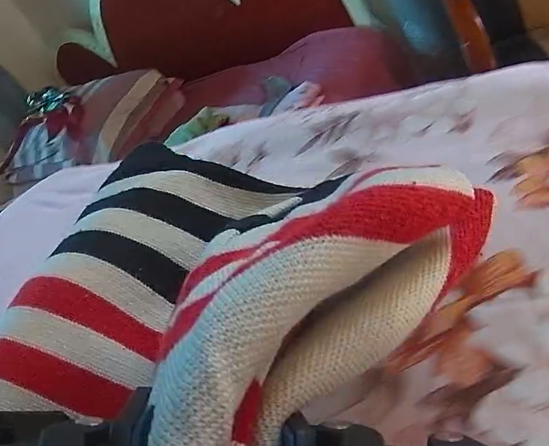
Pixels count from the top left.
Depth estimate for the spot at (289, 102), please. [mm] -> 1306 millimeters.
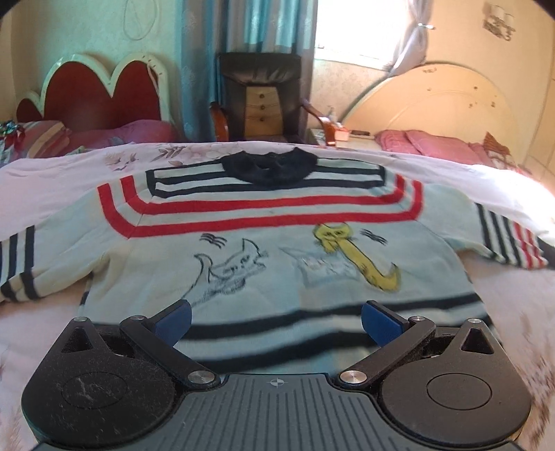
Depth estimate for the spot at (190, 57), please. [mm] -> 1146 millimeters.
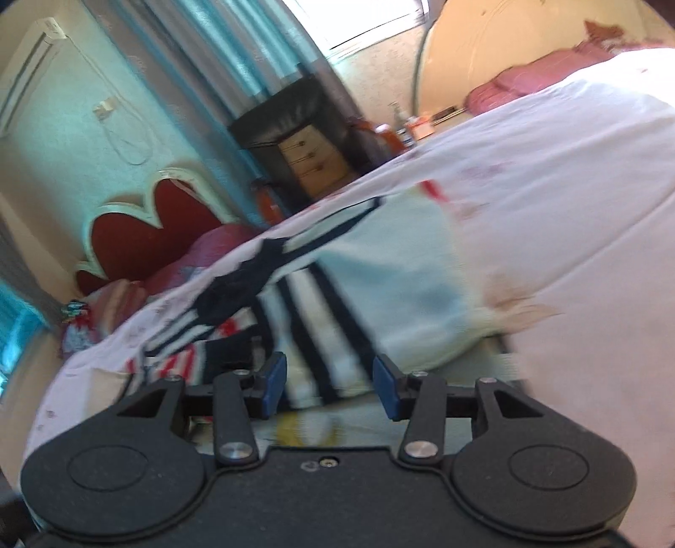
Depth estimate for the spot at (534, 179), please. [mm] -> 230 millimeters.
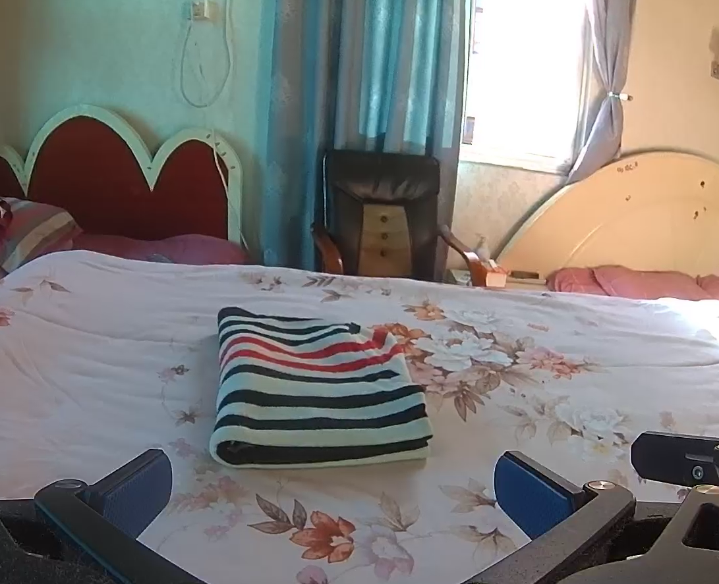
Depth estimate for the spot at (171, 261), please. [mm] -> 1832 millimeters.
